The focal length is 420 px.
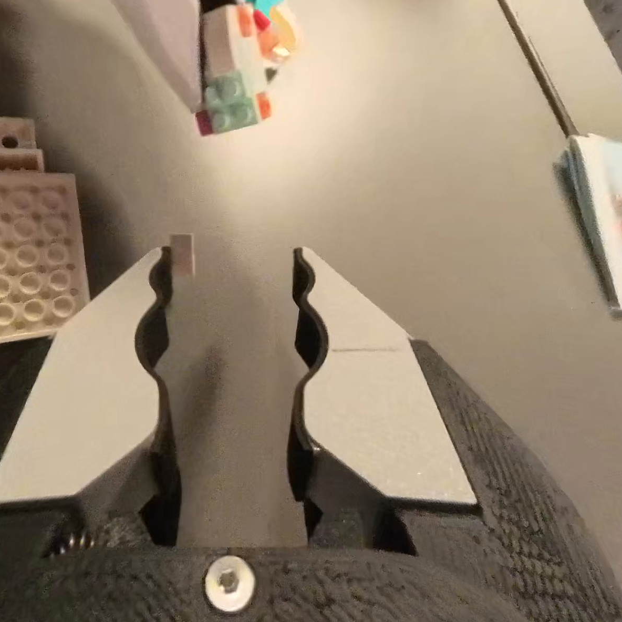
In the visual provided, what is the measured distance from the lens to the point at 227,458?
0.493 ft

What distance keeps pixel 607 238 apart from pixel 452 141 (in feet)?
0.446

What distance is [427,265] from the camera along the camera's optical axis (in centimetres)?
23.8

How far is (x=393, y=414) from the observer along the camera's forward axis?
81mm

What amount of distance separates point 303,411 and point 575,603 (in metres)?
0.042

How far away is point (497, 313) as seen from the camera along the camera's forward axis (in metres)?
0.261

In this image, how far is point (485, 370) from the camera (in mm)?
241

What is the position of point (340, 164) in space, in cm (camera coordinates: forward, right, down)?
(22.2, 1.3, -7.6)

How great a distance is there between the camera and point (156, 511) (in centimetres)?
13.2

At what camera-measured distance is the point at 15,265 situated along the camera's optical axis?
0.358 ft

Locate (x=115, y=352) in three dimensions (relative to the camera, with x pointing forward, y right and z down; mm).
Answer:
(85, -42, 9)

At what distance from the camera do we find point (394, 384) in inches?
3.45

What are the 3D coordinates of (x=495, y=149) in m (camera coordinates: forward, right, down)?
(0.309, 0.119, -0.110)

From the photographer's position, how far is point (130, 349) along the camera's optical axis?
8.6cm
